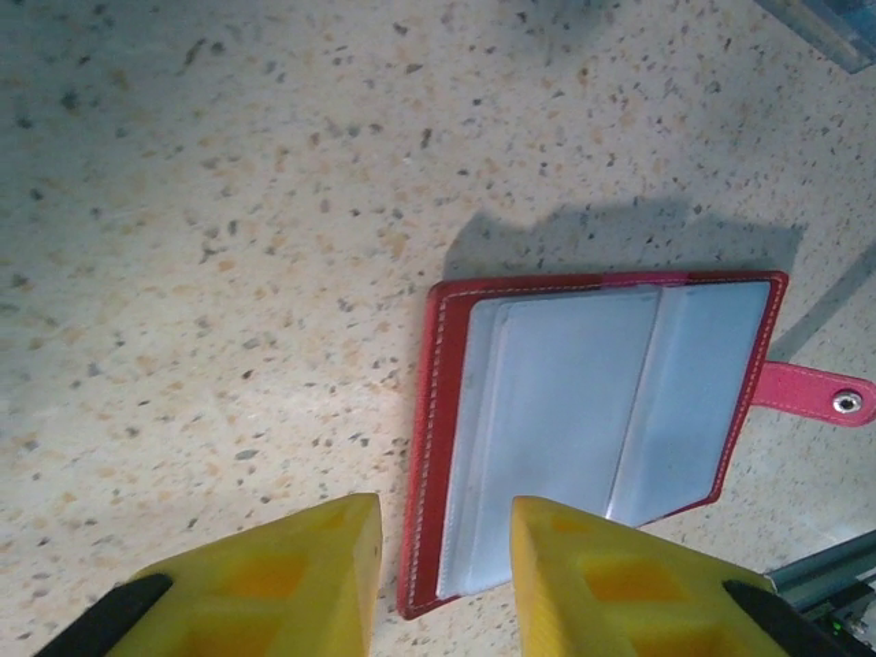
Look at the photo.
Would the gripper have to move left or right to meet the red card holder @ (810, 393)?
right
In the approach direction, what's the distance between the fingertips and the red card holder @ (810, 393)? I need it in inches. Round it.
5 inches
